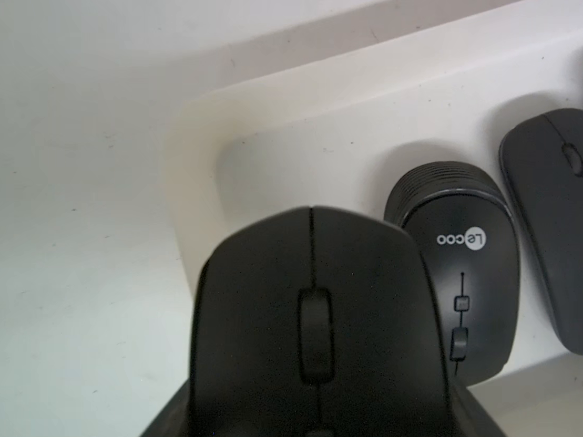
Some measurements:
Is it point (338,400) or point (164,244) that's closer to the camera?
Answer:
point (338,400)
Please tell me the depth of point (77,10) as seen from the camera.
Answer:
19.6 cm
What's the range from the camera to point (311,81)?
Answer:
18.2 cm
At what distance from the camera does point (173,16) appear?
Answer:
19.1 cm
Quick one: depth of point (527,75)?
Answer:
17.2 cm
